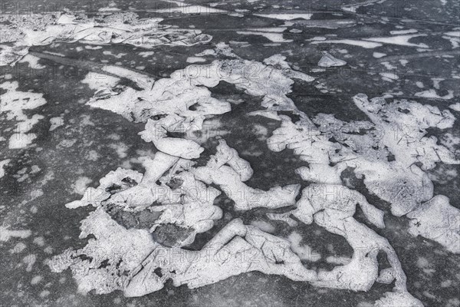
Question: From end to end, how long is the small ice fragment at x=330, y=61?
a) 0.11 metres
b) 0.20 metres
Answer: b) 0.20 metres

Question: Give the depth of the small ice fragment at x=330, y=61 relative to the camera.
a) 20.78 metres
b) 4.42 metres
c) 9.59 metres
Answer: b) 4.42 metres

